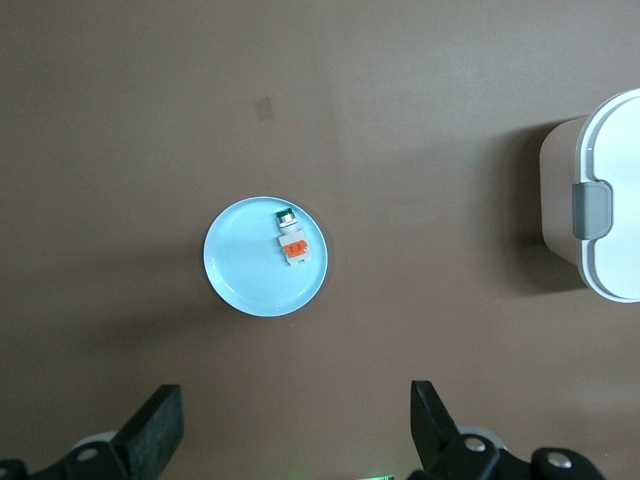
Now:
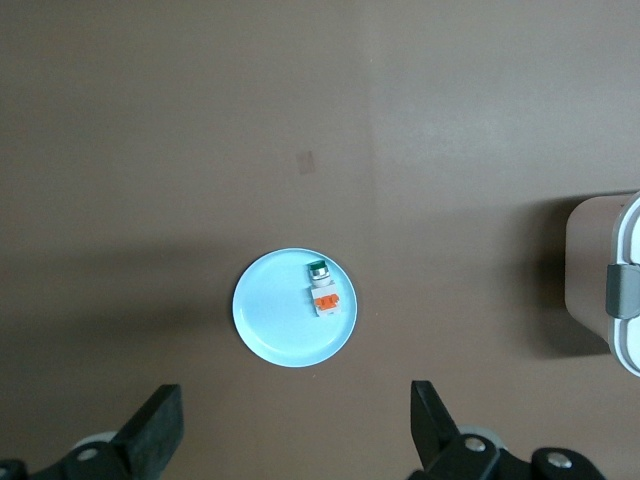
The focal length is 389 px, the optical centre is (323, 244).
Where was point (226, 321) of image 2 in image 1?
[200, 276]
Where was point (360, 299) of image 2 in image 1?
[331, 245]
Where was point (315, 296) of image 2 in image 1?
[283, 244]
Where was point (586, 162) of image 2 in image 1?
[558, 85]
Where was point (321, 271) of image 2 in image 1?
[287, 218]
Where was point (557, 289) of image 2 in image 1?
[534, 222]
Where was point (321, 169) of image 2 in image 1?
[280, 114]
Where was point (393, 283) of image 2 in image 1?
[363, 227]
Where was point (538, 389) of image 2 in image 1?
[520, 326]
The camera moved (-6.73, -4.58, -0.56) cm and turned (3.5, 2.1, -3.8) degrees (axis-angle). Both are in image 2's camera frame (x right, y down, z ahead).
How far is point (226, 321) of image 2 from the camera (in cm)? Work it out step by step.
Same point in image 1: (200, 276)
Lens distortion: small
Without the rotation = (200, 276) rotated by (-3.5, -2.1, 3.8) degrees = (181, 292)
Shift in x = 181 - 226 = -45 px
Pixels from centre = 181 - 323 = -142 px
Depth = (focal length * move right - pixels from centre * move ahead) / shift = (389 * (-6.73) - (-142) * (-0.56)) / (-45) = (-2617.97 - 79.52) / (-45) = -2697.49 / (-45) = 59.9 cm
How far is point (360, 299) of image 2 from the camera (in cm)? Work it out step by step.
Same point in image 1: (331, 245)
Lens distortion: small
Without the rotation = (331, 245) rotated by (-3.5, -2.1, 3.8) degrees = (316, 269)
Shift in x = 316 - 360 = -44 px
Pixels from centre = 316 - 323 = -7 px
Depth = (focal length * move right - pixels from centre * move ahead) / shift = (389 * (-6.73) - (-7) * (-0.56)) / (-44) = (-2617.97 - 3.92) / (-44) = -2621.89 / (-44) = 59.6 cm
